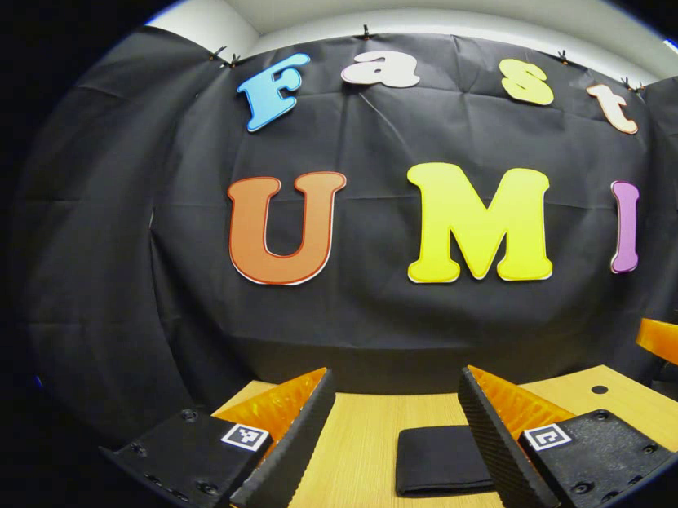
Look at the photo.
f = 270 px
Question: Need to know how much deeper the table near (364, 450) is than the jeans near (440, 460). Use centimetres. Round it. Write numbers in words.
Answer: Seven centimetres.

Question: Need the farther of the spot at pixel (436, 284) and the spot at pixel (215, 382) from the camera.
Answer: The spot at pixel (215, 382).

Question: What depth would a depth sensor at the camera report for the spot at pixel (605, 196) in centimetres? Round it. Write numbers in words.
Answer: Thirty-eight centimetres.

Question: How far are the table near (364, 450) and the jeans near (440, 460) from each other in centimetres? Round it. Write numbers in words.
Answer: Fourteen centimetres.

Question: distance from camera to the spot at pixel (548, 355) in centimetres? Round it. Write numbers in words.
Answer: Forty-five centimetres.

Question: Determine whether the spot at pixel (593, 288) is positioned at a distance of less than 28 centimetres from the camera. Yes or no?
Answer: No.

